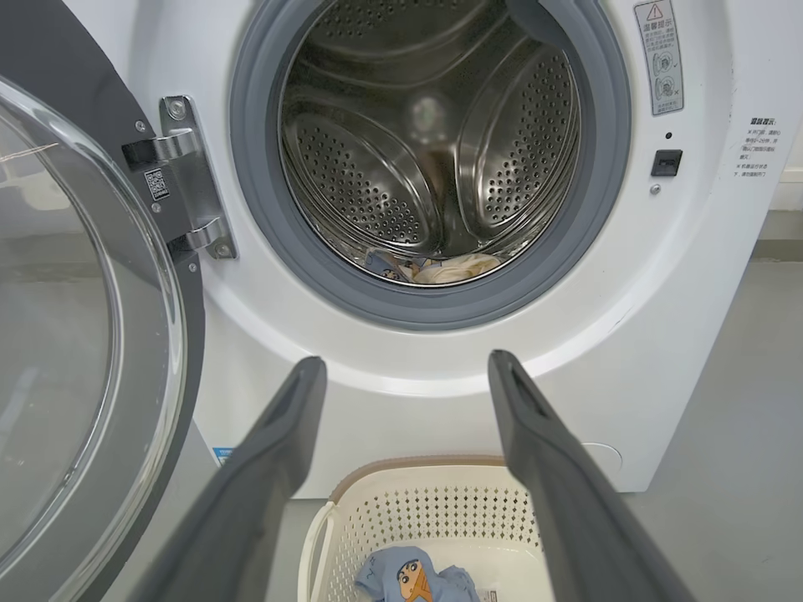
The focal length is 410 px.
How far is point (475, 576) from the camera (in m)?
0.480
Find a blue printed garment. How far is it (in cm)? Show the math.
Pixel: (399, 578)
Edges: (358, 574), (467, 574)
Span in pixels = 467 - 358 = 109 px
Real span ≈ 12.0 cm
Distance = focal length × real span / span in pixels = 410 × 12.0 / 109 = 45.1 cm
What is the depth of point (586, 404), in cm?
44.5
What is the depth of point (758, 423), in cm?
63.4
